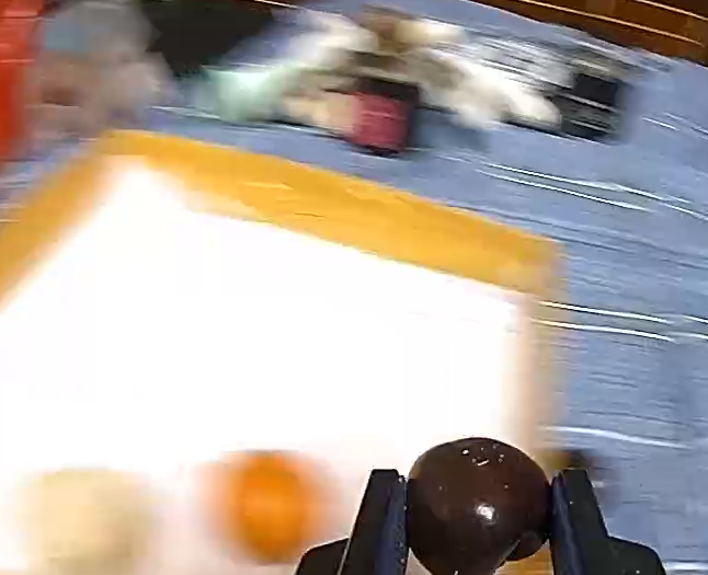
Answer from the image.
* **deeper object, the tray at [363, 200] vs pixel [420, 409]:** tray at [363, 200]
* **range the tray at [363, 200] to pixel [420, 409] (cm):** 10.4
* **pixel [163, 424] observed depth (cm):** 24.3
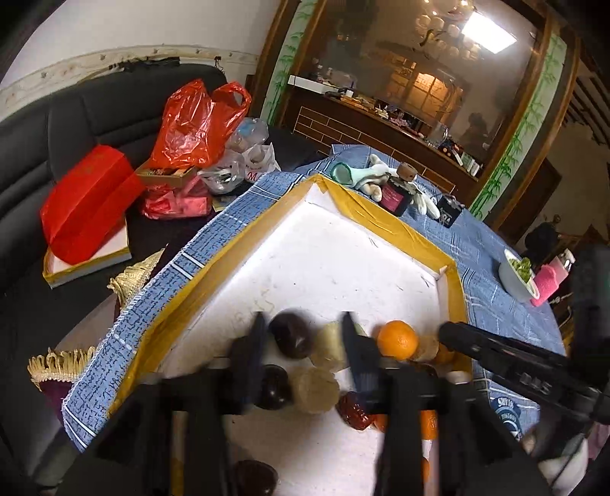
* **deeper object, the red date at [354, 414] vs the yellow-rimmed white tray at [381, 225]:** yellow-rimmed white tray
* **range pixel [497, 294] to the yellow-rimmed white tray at [381, 225] (cm):** 27.7
* **the dark round fruit at [291, 337] observed depth (cm):** 14.8
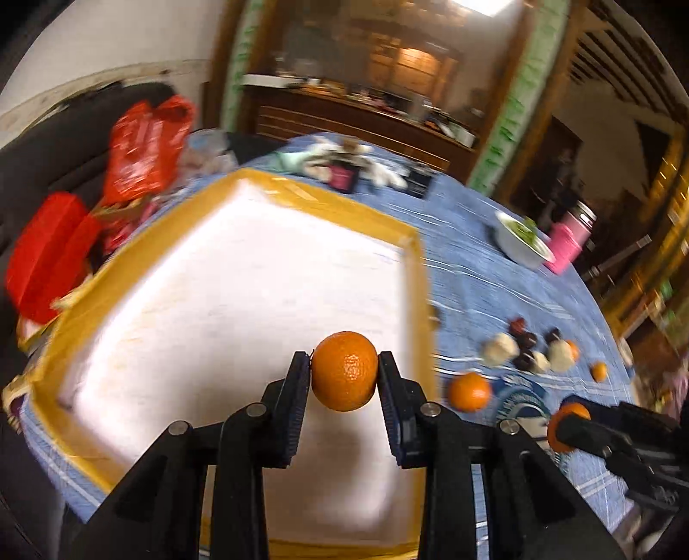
* **deeper object, the orange mandarin at [345, 371] vs the yellow-rimmed tray at [388, 224]:** yellow-rimmed tray
* **range pixel [526, 260] to the yellow-rimmed tray at [388, 224] (cm):** 31.5
* **pixel [470, 241] observed depth (cm):** 41.7
